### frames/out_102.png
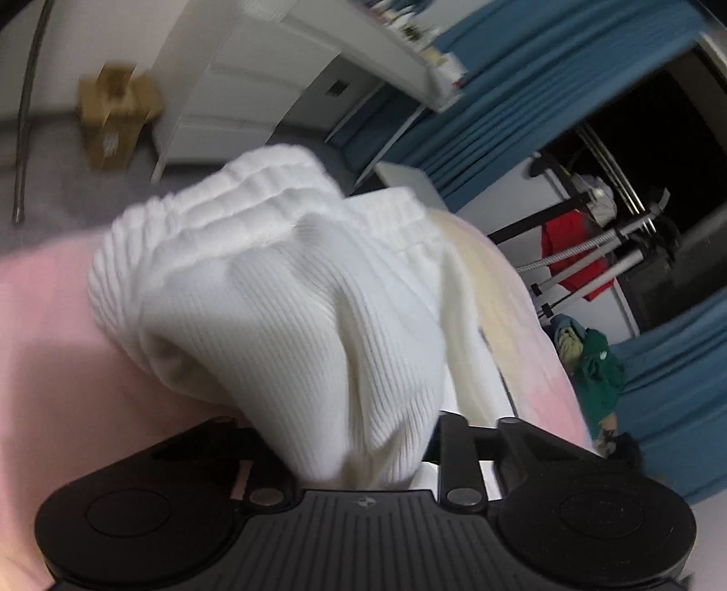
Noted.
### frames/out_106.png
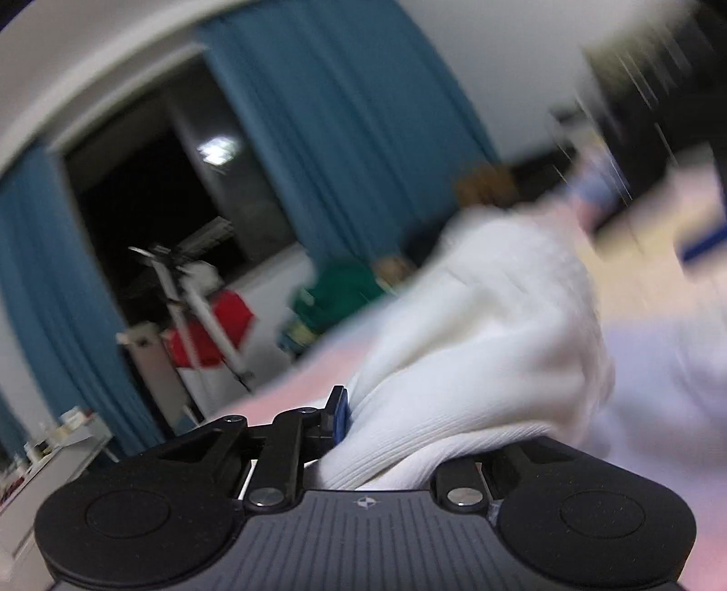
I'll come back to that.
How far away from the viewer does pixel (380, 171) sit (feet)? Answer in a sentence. The distance between the lens and pixel (380, 171) is 5.7 ft.
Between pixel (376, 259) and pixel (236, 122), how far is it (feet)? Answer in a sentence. distance from pixel (236, 122) to pixel (376, 259) is roughly 3.9 ft
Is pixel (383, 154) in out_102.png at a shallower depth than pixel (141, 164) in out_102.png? no
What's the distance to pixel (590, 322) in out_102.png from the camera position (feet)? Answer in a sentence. Judging by eye, pixel (590, 322) in out_102.png is 4.9 ft from the camera.
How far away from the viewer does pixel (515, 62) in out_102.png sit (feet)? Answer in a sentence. Judging by eye, pixel (515, 62) in out_102.png is 4.2 ft from the camera.
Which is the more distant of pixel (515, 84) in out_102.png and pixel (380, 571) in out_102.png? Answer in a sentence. For pixel (515, 84) in out_102.png versus pixel (380, 571) in out_102.png, the deeper object is pixel (515, 84) in out_102.png.
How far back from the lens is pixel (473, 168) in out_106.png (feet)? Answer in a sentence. The range from the camera to pixel (473, 168) in out_106.png is 6.1 ft.
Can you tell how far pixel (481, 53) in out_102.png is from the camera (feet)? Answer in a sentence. The distance between the lens and pixel (481, 53) in out_102.png is 4.4 ft.
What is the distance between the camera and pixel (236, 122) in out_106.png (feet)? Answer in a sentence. Judging by eye, pixel (236, 122) in out_106.png is 5.5 ft from the camera.
